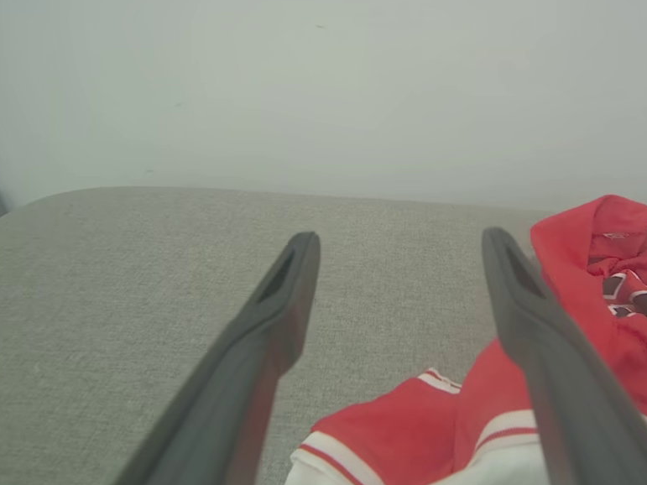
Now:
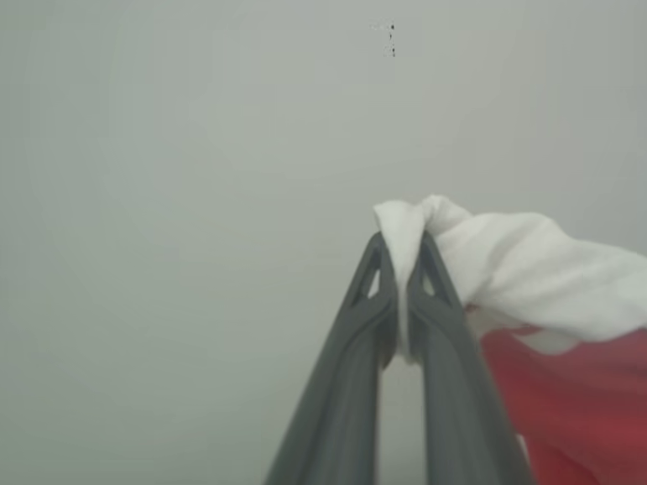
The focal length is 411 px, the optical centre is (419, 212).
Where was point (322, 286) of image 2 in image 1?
out of view
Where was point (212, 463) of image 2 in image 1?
[270, 155]
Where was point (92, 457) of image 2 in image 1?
[168, 133]
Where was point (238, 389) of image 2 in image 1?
[296, 85]
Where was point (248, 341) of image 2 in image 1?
[308, 36]
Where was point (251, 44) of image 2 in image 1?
out of view
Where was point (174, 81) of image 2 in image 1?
out of view
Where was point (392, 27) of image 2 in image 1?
out of view
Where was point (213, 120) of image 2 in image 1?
out of view
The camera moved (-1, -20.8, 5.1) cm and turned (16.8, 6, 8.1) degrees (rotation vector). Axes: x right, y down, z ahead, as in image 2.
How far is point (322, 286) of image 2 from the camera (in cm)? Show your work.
Match in image 1: out of view, so can't triangulate
Depth: about 51.9 cm
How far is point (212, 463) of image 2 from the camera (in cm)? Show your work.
Match in image 1: (270, 155)
Lens distortion: too large to triangulate
Depth: about 53.9 cm
